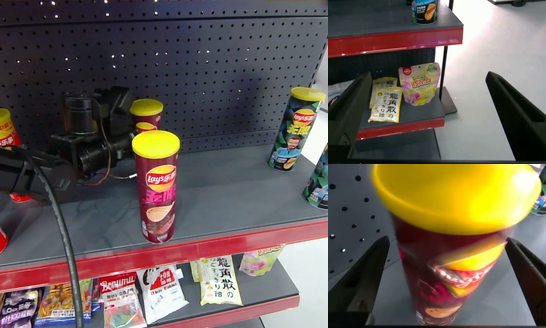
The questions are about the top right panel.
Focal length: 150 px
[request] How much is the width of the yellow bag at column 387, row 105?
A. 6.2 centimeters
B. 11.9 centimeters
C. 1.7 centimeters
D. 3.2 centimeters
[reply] B
